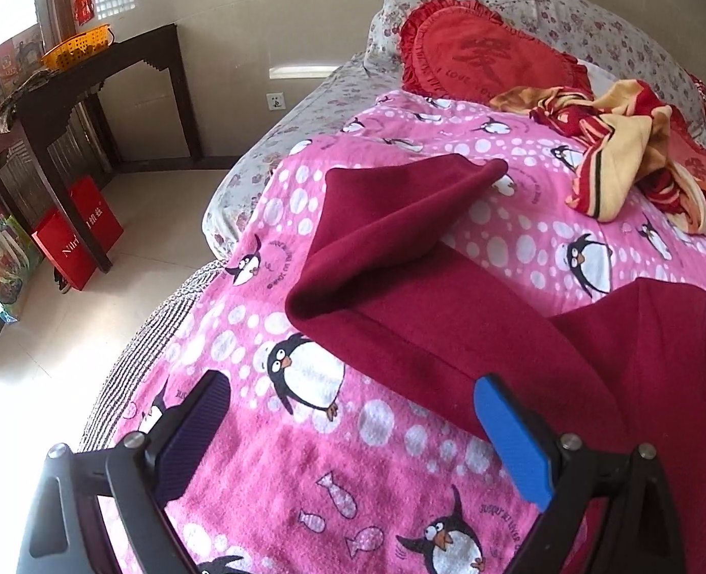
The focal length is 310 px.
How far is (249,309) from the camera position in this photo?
0.671ft

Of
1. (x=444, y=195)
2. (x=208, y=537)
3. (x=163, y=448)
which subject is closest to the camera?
(x=163, y=448)

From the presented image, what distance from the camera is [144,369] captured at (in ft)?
0.664

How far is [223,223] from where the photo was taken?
1.129 ft

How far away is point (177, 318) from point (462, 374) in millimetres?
224

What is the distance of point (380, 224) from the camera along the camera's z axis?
16.4cm

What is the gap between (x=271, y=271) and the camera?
227 mm

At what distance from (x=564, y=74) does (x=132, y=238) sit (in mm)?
1580

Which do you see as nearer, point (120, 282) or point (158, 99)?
point (120, 282)

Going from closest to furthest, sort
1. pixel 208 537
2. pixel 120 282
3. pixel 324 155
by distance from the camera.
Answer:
pixel 208 537, pixel 324 155, pixel 120 282

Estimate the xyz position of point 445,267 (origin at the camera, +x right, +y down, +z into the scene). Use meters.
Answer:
(0.054, -0.011, 0.178)

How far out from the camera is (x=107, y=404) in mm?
184

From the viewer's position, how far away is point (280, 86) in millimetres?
1087

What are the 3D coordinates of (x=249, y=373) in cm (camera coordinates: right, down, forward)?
(-6.0, 5.0, 16.9)

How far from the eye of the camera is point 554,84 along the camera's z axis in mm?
437

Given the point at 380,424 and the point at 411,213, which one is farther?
the point at 411,213

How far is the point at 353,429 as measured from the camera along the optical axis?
0.464 feet

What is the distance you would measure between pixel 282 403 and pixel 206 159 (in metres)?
1.656

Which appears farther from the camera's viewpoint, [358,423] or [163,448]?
[358,423]

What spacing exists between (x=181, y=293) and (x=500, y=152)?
13.40 inches

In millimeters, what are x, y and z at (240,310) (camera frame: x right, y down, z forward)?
(-78, 16, 205)

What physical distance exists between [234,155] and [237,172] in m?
1.240

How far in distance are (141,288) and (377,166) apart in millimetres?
1047
